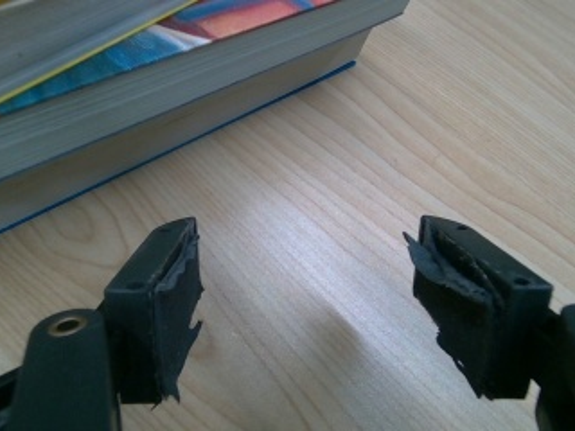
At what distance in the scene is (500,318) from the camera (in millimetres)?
69

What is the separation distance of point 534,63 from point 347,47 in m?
0.125

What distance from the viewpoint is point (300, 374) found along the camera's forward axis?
0.112 metres

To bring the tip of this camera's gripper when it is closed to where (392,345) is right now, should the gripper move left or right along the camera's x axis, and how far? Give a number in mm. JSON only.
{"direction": "right", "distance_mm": 27}

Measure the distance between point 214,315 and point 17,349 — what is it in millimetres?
52

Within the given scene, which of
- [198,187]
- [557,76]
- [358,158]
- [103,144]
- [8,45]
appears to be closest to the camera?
[8,45]

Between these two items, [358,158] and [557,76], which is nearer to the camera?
[358,158]

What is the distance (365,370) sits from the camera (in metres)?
0.117

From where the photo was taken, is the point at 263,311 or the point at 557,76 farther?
the point at 557,76

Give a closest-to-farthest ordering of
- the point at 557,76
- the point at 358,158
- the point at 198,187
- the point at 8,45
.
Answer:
the point at 8,45 < the point at 198,187 < the point at 358,158 < the point at 557,76

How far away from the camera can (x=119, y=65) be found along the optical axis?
0.273 feet

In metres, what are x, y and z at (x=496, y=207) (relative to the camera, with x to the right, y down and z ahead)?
(0.085, -0.003, 0.161)

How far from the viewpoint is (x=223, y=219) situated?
13.0 cm

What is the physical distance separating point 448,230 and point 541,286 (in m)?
0.025

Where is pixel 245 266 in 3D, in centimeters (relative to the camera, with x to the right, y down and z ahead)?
(-1.4, 1.6, 12.4)

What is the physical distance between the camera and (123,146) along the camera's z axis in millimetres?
117

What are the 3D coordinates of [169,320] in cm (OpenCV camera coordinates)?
(-2.2, 2.0, 7.3)

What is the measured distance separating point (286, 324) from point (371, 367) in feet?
0.093

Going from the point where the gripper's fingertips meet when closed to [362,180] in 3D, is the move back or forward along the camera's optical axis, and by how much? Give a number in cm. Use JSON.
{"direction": "forward", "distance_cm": 3.9}

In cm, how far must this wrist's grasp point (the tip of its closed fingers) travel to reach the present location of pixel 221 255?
2.9

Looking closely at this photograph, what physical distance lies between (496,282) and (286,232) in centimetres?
7.3

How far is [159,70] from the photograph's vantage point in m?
0.090

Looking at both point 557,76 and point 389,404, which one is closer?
point 389,404

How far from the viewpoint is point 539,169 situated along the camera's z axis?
7.01 inches

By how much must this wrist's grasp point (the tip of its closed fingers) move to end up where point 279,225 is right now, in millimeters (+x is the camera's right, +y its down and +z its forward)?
(-8, -5, 21)

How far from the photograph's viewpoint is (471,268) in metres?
0.078

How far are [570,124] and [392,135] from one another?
0.341 ft
